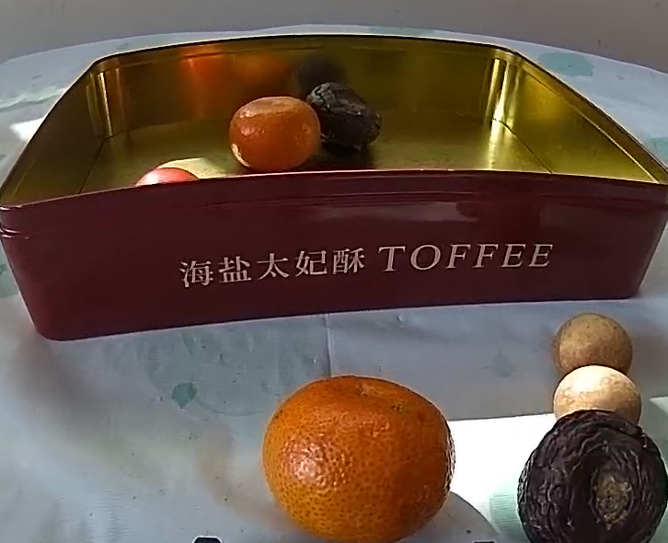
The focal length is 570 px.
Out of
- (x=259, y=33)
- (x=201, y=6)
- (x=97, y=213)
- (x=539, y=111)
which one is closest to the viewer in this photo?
(x=97, y=213)

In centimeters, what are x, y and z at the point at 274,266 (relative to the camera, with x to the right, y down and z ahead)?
(-1.8, -0.2, 17.4)

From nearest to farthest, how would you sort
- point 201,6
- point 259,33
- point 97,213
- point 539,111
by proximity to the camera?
1. point 97,213
2. point 539,111
3. point 259,33
4. point 201,6

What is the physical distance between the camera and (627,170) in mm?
215

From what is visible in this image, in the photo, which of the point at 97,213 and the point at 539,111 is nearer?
the point at 97,213

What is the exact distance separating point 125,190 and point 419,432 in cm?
10.2

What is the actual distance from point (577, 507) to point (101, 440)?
0.125m

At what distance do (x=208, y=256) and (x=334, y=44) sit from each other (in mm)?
193

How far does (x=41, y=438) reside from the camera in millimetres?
142

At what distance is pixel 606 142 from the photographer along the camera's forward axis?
22.9 cm

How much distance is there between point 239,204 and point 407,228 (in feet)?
0.167

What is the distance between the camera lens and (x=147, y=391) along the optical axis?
0.517 feet

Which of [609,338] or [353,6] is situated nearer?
[609,338]

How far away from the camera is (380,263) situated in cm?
17.9

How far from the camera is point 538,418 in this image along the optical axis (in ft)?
0.507

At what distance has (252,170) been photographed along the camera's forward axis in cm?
27.0

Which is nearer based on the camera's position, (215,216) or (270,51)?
(215,216)

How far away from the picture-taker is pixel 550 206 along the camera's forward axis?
0.174 m

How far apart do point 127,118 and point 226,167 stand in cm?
8.5

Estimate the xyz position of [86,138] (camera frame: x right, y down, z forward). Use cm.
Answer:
(-12.3, -7.3, 26.3)

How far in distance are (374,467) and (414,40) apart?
270 millimetres

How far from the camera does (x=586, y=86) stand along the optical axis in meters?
0.447

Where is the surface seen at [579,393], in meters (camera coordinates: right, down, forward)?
(0.066, 0.030, 0.139)
